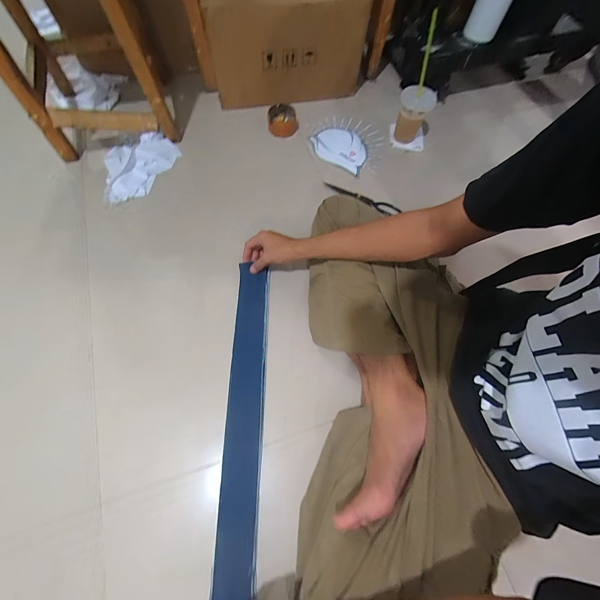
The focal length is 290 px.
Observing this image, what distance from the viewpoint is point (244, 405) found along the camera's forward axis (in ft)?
2.118

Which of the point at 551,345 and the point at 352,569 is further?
the point at 352,569

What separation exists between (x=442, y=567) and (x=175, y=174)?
0.947 m

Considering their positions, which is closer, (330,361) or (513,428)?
(513,428)

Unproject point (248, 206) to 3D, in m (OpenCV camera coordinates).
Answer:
(-0.141, -0.255, 0.793)

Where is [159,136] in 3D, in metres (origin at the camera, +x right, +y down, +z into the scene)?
(-0.385, -0.446, 0.794)

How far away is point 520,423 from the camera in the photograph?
0.315 m

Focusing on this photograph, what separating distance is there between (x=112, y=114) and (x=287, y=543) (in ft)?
3.350

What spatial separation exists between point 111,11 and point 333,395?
2.804 feet

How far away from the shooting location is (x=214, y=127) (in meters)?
0.818

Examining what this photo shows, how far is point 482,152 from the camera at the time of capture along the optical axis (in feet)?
3.423

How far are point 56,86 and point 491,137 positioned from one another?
141.0 cm

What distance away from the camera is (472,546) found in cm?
38.1

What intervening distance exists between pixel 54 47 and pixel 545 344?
4.315 ft

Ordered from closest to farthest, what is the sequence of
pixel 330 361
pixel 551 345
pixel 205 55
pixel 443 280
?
pixel 551 345
pixel 443 280
pixel 330 361
pixel 205 55

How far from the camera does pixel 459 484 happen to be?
1.315ft

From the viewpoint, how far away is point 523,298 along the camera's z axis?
0.483 m

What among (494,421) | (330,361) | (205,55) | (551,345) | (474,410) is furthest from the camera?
(205,55)

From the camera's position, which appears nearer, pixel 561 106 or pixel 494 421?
pixel 494 421

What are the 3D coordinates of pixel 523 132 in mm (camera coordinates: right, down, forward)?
(793, -595, 1030)

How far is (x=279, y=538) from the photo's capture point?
48.0 centimetres

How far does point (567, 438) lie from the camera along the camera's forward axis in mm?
279

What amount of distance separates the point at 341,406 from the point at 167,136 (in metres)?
0.836
